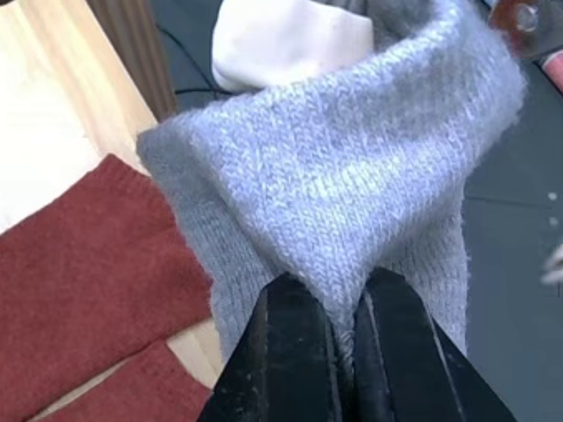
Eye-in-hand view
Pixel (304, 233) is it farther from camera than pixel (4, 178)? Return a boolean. false
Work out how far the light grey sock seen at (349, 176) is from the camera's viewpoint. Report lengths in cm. 9.0 cm
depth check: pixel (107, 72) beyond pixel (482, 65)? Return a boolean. true
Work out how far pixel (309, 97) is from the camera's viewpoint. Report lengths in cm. 8.7 cm
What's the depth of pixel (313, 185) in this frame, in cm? 8.9 cm
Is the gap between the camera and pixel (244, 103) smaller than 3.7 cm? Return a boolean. false
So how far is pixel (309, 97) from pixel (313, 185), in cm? 1.2 cm
